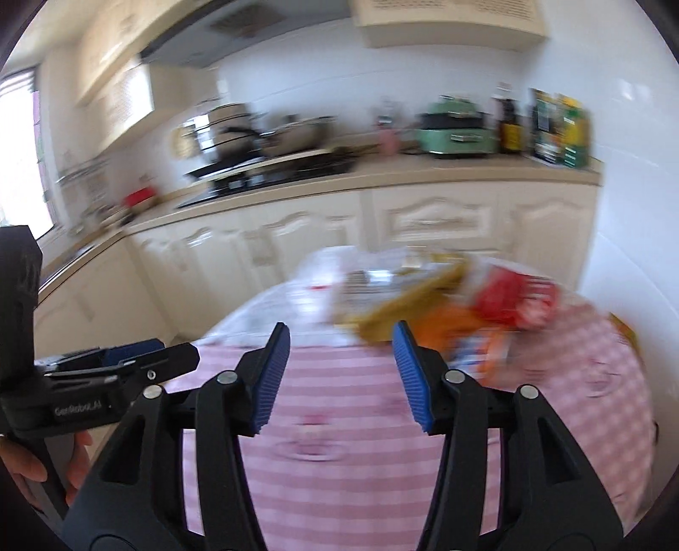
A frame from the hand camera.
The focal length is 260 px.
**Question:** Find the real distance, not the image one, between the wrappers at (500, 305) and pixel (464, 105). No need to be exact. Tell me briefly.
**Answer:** approx 72 cm

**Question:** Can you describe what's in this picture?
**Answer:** A black gripper with blue-padded fingers is open in front of a table with a pink checked cloth and a pile of packages, in a kitchen with cream cabinets and pots on the stove.

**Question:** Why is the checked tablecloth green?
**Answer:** It isn't green, the checked tablecloth is pink and white.

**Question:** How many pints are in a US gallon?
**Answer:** There are 8 US pints in a US gallon.

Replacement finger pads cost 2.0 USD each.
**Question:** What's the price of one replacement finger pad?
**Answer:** 2.0 USD

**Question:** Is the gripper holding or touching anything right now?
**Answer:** No, the jaws are open with nothing between them.

